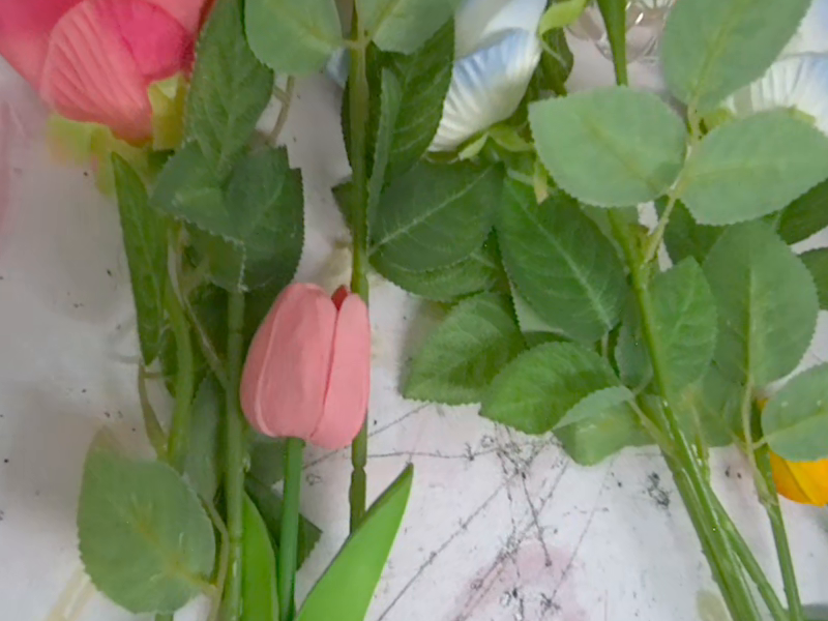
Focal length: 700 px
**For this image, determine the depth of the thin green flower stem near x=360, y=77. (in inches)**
8.6 inches

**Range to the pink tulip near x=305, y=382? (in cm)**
19.1 centimetres

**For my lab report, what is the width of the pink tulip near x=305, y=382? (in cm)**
3.5 centimetres

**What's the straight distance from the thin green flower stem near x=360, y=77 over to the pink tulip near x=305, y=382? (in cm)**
9.4 centimetres

